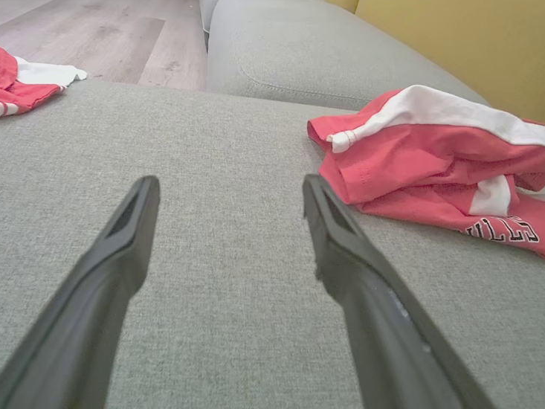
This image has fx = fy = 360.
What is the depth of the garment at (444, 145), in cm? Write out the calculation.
Physical size ≈ 9.7 cm
Opposite edges: (426, 222), (457, 95)
Apparent size = √((457 - 426)² + (222 - 95)²) = 131 px
Distance = focal length × physical size / apparent size = 360 × 9.7 / 131 = 26.7 cm
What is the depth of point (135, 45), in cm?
175.3
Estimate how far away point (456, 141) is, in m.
0.263
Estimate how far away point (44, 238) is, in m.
0.209
